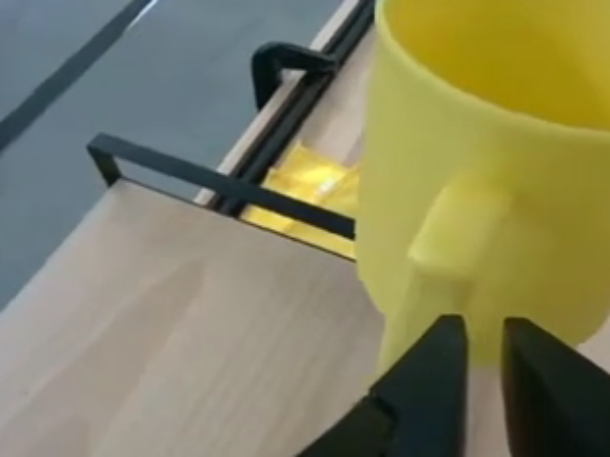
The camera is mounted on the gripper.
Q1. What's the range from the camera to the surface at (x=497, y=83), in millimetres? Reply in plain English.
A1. From the viewpoint of this photo, the surface at (x=497, y=83) is 191 mm away.

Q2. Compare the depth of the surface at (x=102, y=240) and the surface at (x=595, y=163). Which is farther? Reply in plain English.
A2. Of the surface at (x=102, y=240) and the surface at (x=595, y=163), the one sitting further away is the surface at (x=102, y=240).

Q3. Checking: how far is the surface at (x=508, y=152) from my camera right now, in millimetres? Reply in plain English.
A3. The picture puts the surface at (x=508, y=152) at a depth of 126 mm.

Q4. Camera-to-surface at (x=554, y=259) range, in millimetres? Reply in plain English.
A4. From where the picture was taken, the surface at (x=554, y=259) is about 138 mm away.

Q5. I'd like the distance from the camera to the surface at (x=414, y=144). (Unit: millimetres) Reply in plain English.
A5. The surface at (x=414, y=144) is at a depth of 141 mm.

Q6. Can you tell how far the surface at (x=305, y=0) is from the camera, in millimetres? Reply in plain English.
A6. The distance from the camera to the surface at (x=305, y=0) is 2114 mm.

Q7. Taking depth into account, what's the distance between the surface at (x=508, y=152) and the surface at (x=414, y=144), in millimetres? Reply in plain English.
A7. The estimated distance from the surface at (x=414, y=144) to the surface at (x=508, y=152) is 23 mm.

